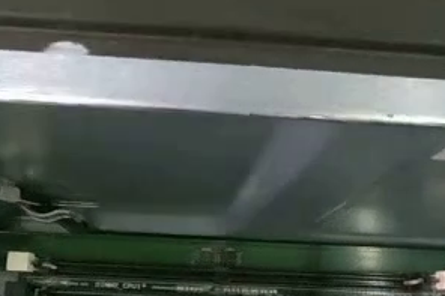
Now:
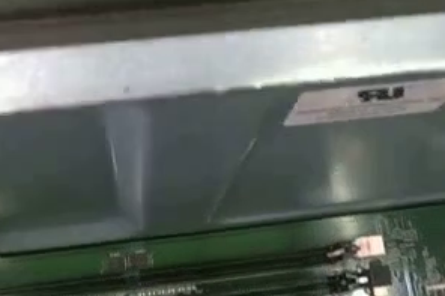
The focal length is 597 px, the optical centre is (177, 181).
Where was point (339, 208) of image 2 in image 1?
[421, 241]
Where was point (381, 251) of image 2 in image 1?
out of view
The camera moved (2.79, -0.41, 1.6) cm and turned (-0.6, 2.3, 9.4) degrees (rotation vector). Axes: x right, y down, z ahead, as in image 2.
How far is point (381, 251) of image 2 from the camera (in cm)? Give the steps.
In image 1: out of view, so can't triangulate
Depth by eye: about 19.7 cm
